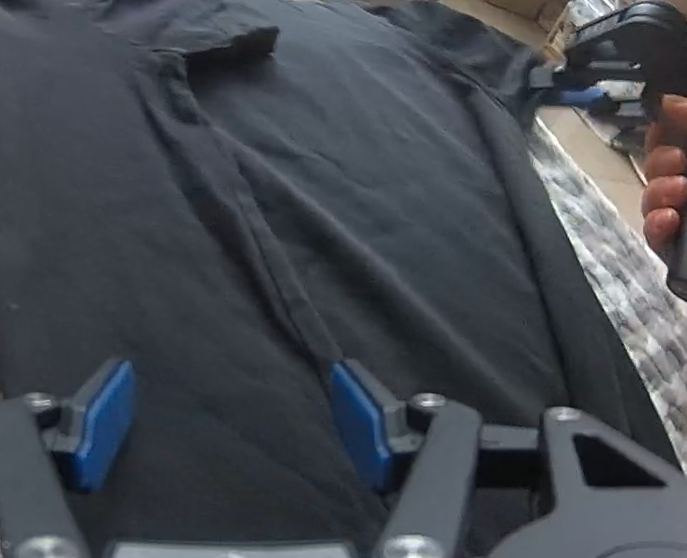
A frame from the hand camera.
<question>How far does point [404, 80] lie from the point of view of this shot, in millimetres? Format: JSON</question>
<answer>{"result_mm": 351}</answer>
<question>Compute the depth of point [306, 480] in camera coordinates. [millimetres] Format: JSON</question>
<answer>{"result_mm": 171}</answer>
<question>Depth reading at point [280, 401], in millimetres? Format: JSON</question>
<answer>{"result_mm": 183}</answer>
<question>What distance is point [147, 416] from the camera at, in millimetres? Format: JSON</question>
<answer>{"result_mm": 160}</answer>
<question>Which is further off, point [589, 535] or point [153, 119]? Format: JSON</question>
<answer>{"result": "point [153, 119]"}</answer>
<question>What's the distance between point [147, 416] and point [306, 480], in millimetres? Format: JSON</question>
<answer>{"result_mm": 48}</answer>
